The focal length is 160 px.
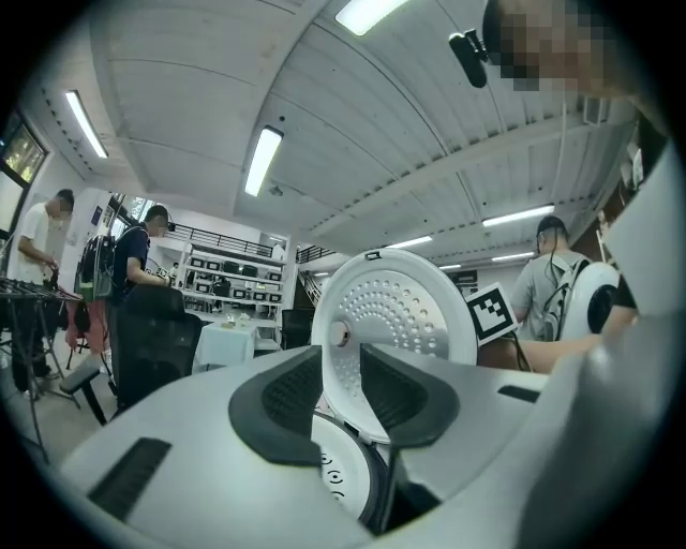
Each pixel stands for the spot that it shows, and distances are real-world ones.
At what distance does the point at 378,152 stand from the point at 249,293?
293.3cm

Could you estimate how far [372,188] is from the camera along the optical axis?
7.353 feet

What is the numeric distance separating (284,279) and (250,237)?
17.719 ft

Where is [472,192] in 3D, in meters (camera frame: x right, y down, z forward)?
(1.982, -1.164, 1.919)

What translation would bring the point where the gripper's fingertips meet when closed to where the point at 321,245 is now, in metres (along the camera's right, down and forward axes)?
(-0.522, -0.670, 3.949)

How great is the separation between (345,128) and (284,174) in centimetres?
109.4

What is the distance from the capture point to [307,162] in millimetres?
1817

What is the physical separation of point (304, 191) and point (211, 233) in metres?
6.003

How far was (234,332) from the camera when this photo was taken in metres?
1.669

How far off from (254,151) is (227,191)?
1449mm

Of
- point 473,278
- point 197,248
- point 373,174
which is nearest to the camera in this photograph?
point 373,174

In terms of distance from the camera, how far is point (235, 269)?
252.7cm

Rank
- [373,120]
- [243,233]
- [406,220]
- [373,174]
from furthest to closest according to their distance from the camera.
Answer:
[243,233] > [406,220] > [373,174] > [373,120]

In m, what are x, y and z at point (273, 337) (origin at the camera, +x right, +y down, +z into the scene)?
(-1.454, 1.472, 3.194)

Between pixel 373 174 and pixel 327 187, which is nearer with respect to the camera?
pixel 373 174

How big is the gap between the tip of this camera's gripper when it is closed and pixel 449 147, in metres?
2.220

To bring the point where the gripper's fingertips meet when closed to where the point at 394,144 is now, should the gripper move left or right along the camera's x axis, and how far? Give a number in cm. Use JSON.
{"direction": "right", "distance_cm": 58.0}

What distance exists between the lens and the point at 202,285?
2162 millimetres

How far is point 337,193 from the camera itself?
7.972 feet

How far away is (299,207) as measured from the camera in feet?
9.448

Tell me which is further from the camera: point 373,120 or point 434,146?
point 434,146

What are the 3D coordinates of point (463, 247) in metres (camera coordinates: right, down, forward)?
(3.385, -0.611, 3.839)

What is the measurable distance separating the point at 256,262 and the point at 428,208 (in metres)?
3.331

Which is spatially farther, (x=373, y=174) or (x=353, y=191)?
(x=353, y=191)

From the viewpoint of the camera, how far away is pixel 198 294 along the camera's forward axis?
82.80 inches

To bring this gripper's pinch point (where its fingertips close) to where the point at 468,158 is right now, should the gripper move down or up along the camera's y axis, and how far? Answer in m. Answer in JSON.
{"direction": "up", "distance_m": 1.271}

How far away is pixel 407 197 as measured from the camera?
7.712ft
